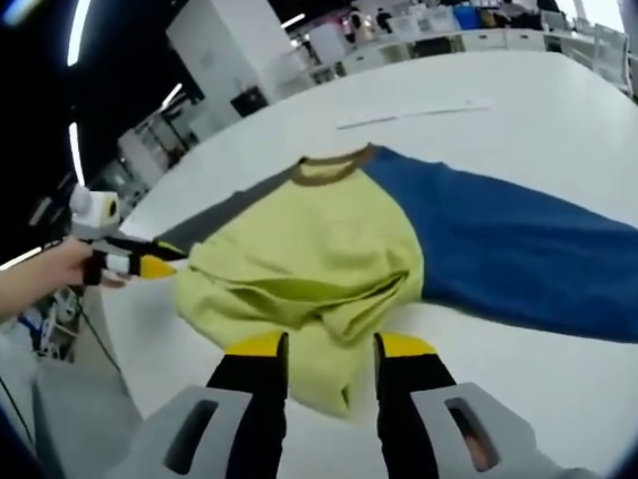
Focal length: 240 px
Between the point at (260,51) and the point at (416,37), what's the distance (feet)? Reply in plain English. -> Around 6.0 ft, point to point.
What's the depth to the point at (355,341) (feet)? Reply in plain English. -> Its depth is about 0.4 ft.
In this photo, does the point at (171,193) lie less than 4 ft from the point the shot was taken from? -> yes
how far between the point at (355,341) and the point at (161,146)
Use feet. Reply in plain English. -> Around 23.1 ft.
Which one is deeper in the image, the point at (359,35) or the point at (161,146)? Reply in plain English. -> The point at (161,146) is the farther one.
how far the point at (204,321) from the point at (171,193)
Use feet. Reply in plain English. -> The distance is about 2.7 ft.
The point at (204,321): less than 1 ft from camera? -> yes
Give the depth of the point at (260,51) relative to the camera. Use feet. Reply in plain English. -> Close to 7.2 ft.
